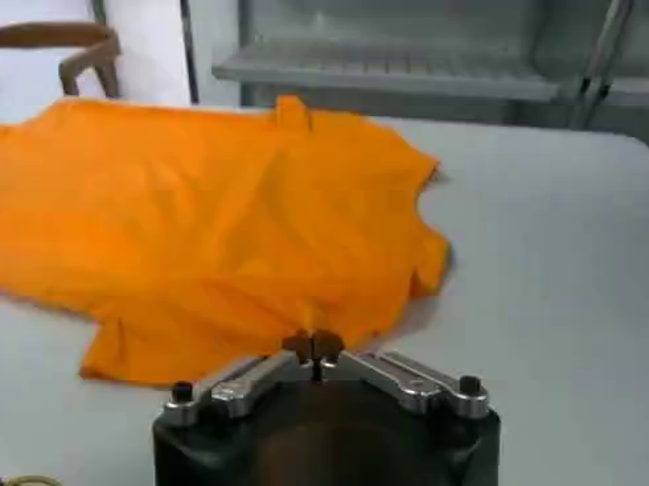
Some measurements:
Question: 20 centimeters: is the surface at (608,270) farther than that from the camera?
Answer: Yes

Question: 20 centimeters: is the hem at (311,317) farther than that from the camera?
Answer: Yes

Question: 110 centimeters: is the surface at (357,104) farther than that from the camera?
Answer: Yes

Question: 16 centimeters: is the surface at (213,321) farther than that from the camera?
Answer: Yes

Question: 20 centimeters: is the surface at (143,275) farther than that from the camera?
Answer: Yes

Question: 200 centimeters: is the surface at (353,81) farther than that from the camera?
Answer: No

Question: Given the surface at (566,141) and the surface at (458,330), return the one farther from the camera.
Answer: The surface at (566,141), it's more distant.

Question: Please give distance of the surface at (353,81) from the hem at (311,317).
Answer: approx 99.6 centimeters

